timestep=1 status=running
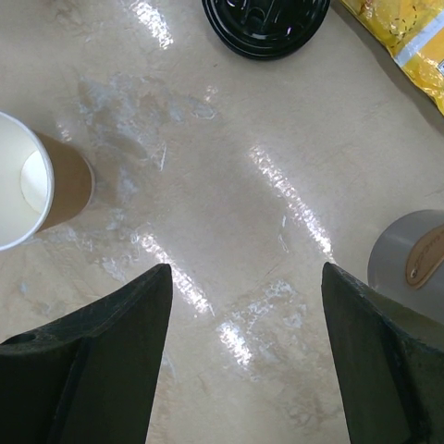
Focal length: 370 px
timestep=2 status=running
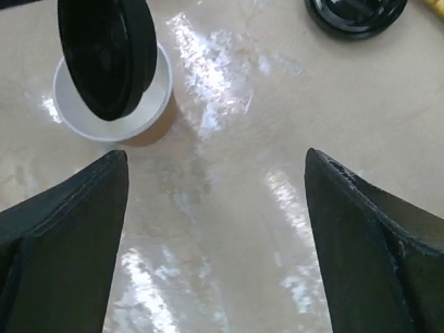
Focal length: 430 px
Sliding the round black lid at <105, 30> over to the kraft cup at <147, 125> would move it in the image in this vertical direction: down.
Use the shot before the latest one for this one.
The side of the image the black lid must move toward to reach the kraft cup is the left.
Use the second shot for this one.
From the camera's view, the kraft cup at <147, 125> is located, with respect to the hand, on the left.
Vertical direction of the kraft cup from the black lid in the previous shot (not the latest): down
